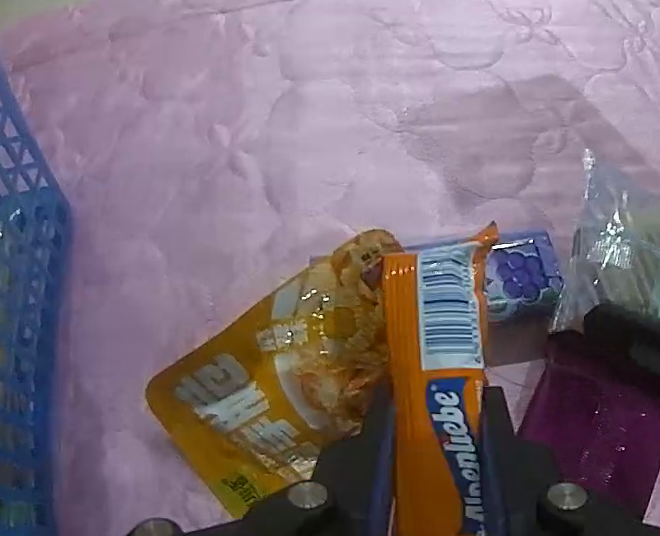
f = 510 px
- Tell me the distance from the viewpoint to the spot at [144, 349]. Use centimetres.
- I'd estimate 16.5 centimetres.
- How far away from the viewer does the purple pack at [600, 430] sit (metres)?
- Roughly 0.137 metres from the viewpoint.
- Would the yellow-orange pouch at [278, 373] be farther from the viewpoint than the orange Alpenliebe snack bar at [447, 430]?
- yes
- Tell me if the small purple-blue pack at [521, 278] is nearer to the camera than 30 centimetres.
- yes
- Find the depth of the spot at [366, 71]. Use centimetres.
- I'd estimate 21.6 centimetres.
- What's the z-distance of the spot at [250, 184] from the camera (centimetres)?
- It's 19.2 centimetres away.
